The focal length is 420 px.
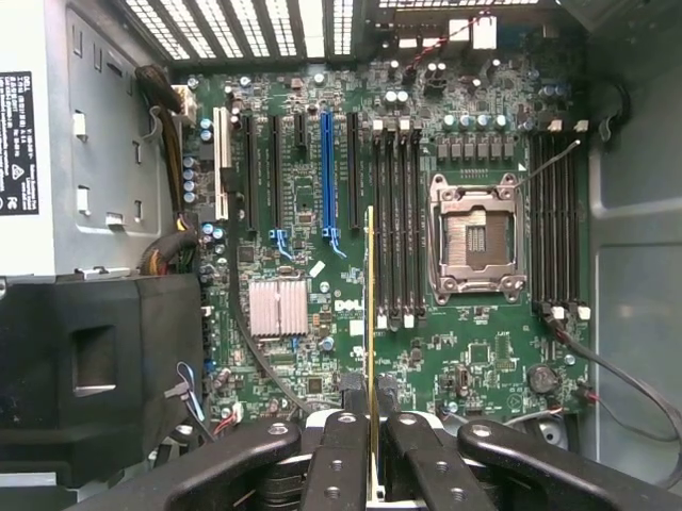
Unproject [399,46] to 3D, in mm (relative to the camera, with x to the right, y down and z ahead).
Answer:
(45, -165, 320)

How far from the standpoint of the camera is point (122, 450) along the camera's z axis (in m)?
0.22

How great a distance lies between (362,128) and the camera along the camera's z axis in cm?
33.6

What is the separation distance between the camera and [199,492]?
8.0cm

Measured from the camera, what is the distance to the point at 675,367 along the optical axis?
0.26m

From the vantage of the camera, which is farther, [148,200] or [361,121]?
[361,121]

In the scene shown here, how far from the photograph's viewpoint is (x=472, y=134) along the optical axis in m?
0.34

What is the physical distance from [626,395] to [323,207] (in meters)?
0.27

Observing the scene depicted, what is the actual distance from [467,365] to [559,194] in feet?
0.51

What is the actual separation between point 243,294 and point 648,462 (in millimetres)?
315

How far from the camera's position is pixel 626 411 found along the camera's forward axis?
30.4 centimetres

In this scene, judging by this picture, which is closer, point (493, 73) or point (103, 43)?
point (103, 43)

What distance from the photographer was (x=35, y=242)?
0.627 ft

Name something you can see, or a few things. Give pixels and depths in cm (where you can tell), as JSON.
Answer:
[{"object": "open CPU socket", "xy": [475, 233], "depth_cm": 33.5}, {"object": "ram", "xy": [370, 309]}, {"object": "black power supply", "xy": [96, 363], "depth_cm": 20.7}, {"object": "heatsink", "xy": [279, 309], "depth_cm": 33.2}]

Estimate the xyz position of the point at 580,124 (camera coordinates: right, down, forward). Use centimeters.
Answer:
(18.3, -10.4, 31.7)

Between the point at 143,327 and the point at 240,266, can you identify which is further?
the point at 240,266

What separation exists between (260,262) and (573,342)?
242mm

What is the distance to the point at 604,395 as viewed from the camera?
327 millimetres
